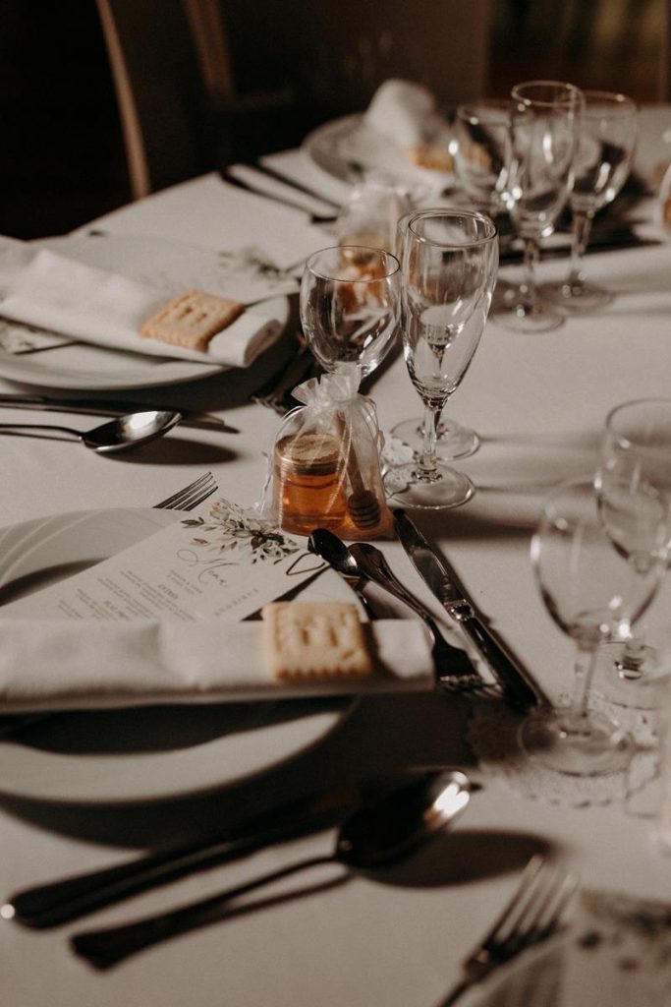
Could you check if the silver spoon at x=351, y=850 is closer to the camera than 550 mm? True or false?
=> false
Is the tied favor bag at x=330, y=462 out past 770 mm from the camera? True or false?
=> true
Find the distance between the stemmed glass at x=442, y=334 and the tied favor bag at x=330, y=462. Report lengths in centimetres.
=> 12.5 cm
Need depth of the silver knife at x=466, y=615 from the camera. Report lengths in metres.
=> 0.918 m
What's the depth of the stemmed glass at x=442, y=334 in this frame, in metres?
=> 1.041 m
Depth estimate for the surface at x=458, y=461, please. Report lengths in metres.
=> 1.084 m
